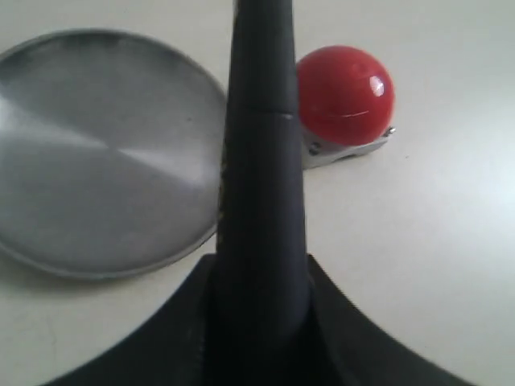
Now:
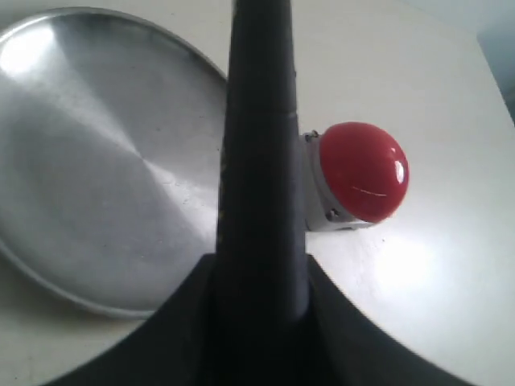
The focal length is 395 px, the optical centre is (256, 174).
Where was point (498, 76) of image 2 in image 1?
out of view
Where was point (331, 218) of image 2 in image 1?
[315, 152]
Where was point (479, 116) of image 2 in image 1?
out of view
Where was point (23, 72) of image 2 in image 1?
out of view
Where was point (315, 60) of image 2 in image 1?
out of view
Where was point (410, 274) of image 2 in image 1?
[452, 183]
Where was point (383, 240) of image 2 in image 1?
[408, 155]
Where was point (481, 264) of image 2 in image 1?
out of view
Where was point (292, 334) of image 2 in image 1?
on the gripper
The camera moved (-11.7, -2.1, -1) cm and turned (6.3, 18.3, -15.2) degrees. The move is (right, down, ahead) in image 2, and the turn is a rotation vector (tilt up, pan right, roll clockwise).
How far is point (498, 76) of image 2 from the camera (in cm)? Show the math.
In image 1: out of view, so can't triangulate
Depth by eye ≈ 110.8 cm
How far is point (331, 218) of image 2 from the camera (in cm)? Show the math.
In image 1: (315, 152)
Lens distortion: small
Without the rotation = (315, 152) rotated by (-6.3, -18.3, 15.2) degrees = (187, 195)
Parallax in x = 187 - 331 = -144 px
Pixels from centre = 187 - 256 = -69 px
Depth = (focal length × move right - pixels from centre × move ahead) / parallax = (395 × (-11.7) - (-69) × (-1)) / (-144) = (-4621.5 - 69) / (-144) = -4690.5 / (-144) = 32.6 cm
